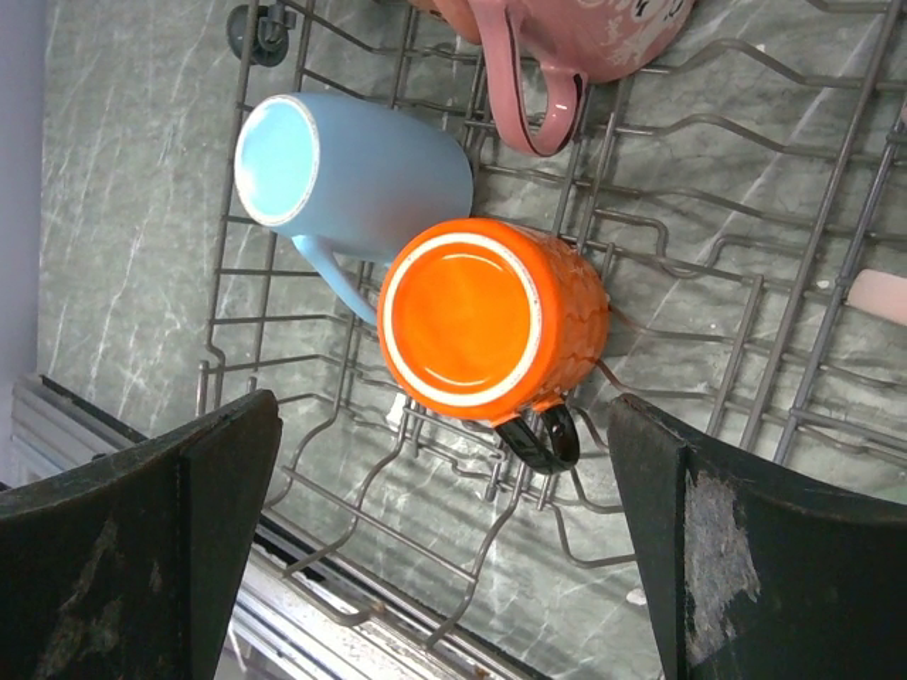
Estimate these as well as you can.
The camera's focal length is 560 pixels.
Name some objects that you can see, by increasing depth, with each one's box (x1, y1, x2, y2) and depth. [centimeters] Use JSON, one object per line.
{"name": "orange mug", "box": [378, 218, 609, 475], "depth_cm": 22.3}
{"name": "pink mug", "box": [469, 0, 693, 156], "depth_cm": 22.7}
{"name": "light blue mug", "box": [234, 94, 473, 324], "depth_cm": 23.8}
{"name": "metal dish rack", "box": [198, 0, 907, 677], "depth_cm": 26.2}

